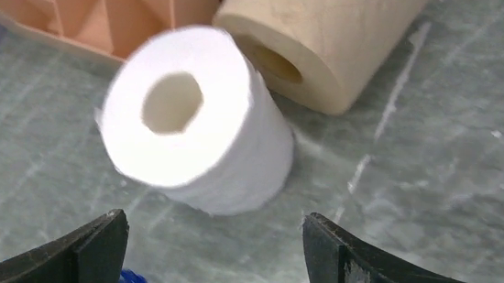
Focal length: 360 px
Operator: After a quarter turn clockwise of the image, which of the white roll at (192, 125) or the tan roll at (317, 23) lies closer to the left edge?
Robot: the white roll
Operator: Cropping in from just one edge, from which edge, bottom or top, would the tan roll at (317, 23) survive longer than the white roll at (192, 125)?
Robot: bottom
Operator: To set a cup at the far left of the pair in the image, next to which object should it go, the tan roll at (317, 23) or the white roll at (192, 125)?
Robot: the white roll
